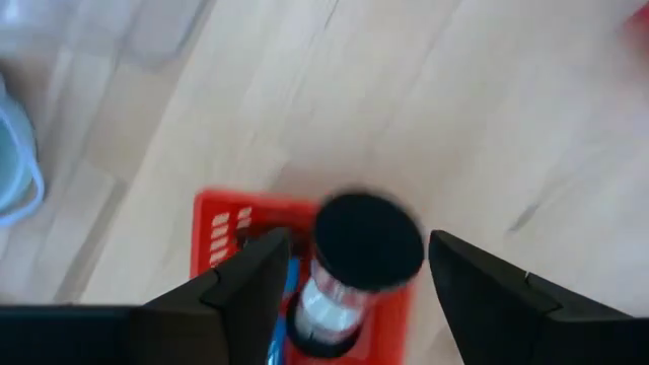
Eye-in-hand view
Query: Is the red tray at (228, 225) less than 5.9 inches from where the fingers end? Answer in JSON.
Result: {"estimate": true}
